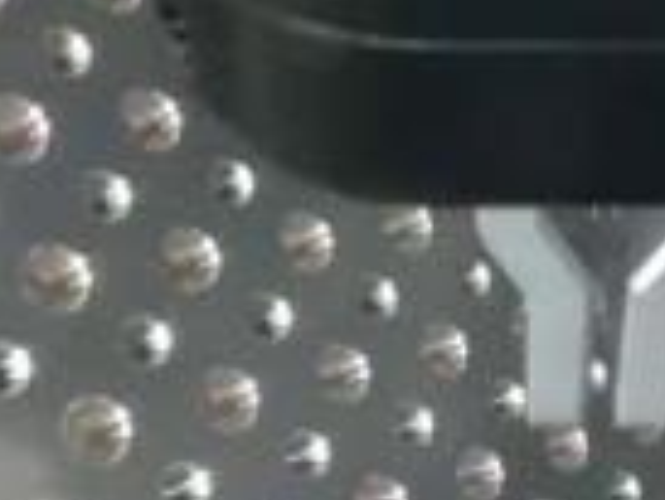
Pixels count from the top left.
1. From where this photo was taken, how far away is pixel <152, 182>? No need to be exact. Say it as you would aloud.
two hundred four millimetres
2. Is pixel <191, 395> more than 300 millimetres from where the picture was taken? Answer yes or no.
no
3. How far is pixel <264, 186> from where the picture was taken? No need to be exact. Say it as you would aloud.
two hundred fourteen millimetres
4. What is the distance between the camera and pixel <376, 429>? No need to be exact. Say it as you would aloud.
two hundred eleven millimetres
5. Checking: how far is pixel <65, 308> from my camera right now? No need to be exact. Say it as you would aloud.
one hundred ninety-one millimetres
